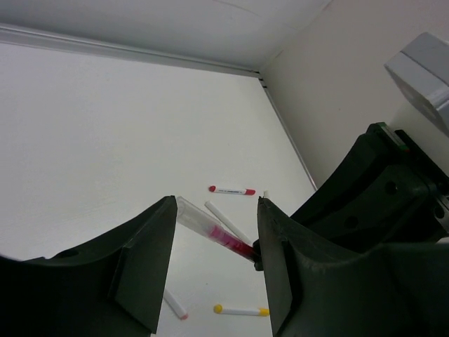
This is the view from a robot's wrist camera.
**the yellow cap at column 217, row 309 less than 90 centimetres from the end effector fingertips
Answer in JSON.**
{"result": true}

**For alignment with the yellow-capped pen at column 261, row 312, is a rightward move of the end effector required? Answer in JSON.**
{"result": true}

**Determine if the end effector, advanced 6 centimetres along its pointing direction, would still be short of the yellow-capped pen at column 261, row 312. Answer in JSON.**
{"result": false}

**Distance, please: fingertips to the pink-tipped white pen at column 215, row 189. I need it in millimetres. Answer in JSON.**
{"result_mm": 408}

